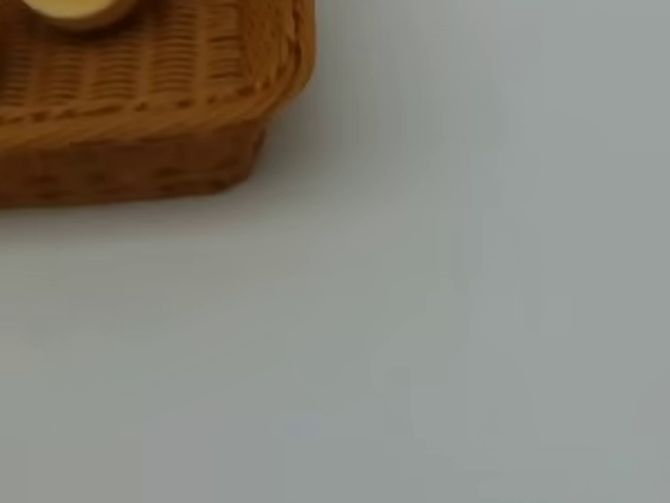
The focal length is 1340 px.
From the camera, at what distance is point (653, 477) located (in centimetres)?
44.3

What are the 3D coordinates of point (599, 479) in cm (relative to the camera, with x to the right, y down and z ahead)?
(8.6, 7.4, 44.3)

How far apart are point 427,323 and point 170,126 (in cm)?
11.8

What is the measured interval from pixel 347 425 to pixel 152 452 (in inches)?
2.65

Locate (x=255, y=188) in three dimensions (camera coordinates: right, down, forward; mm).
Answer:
(-32, -26, 550)

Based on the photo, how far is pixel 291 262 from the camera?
51.9 centimetres

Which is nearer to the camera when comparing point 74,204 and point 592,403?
point 592,403

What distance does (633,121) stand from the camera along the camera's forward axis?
568 millimetres

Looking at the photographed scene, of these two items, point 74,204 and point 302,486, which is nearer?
point 302,486

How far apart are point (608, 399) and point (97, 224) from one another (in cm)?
21.2

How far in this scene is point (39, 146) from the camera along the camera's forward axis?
47.9 cm

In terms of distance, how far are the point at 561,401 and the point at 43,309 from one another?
0.642 feet

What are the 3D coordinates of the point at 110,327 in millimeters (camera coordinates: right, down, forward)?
(-84, 28, 500)

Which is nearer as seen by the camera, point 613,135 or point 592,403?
point 592,403

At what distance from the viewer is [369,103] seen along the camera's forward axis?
58.5 cm

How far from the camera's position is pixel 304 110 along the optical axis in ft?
1.914

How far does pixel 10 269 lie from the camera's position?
52.4cm

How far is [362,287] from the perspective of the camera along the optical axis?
509 millimetres

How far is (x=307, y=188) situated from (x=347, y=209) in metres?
0.021

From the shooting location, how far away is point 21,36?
61.1 cm

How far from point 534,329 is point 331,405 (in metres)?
0.080
